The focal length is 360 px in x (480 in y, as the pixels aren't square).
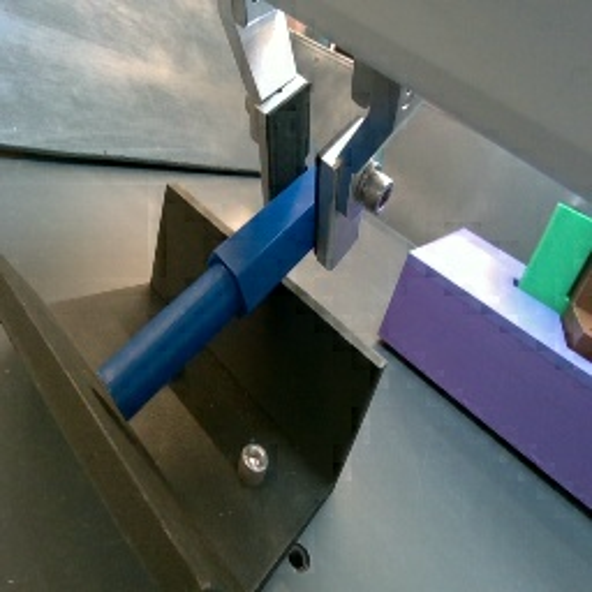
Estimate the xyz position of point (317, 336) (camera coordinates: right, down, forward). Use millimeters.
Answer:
(10, 11, 134)

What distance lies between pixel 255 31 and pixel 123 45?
0.920 ft

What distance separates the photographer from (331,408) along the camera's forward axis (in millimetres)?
135

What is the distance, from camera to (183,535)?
3.14 inches

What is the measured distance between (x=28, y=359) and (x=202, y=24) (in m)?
0.431

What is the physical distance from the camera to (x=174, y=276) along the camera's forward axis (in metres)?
0.177

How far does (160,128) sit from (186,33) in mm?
118

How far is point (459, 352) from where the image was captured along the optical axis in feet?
0.737

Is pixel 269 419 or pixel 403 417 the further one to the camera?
pixel 403 417

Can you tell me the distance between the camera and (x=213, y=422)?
138mm

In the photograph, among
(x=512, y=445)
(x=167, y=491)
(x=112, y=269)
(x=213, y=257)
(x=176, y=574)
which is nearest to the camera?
(x=176, y=574)

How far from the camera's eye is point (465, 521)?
0.161 meters

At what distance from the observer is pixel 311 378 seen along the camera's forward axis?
138mm

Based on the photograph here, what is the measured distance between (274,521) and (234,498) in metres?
0.014

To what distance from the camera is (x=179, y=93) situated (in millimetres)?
377

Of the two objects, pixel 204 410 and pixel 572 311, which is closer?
pixel 204 410

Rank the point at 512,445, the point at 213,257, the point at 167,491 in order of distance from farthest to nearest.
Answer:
1. the point at 512,445
2. the point at 213,257
3. the point at 167,491

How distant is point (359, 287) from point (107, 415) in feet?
0.830

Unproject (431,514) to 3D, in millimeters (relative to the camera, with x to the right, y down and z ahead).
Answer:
(62, 72, 156)

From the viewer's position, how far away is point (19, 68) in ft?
0.844

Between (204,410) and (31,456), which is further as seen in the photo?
(204,410)

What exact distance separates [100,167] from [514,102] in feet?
1.015

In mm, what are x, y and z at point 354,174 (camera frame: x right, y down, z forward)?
(21, -29, 115)
